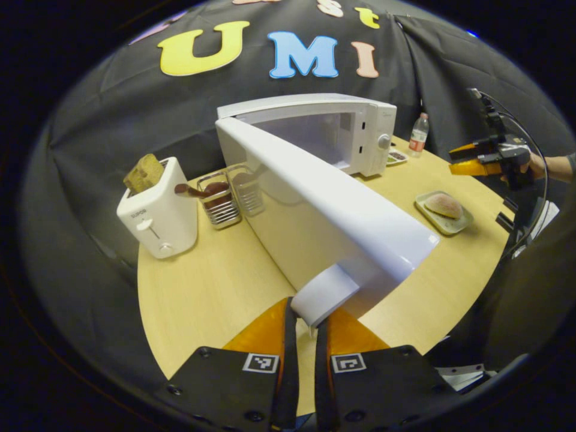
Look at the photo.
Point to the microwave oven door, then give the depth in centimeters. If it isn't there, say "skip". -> x=330, y=222, 10.1 cm
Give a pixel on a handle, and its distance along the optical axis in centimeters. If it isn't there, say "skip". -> x=324, y=294, 10.1 cm
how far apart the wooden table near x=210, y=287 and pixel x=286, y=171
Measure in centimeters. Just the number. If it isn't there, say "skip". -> 32.5
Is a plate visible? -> yep
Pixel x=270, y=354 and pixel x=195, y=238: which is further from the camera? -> pixel x=195, y=238
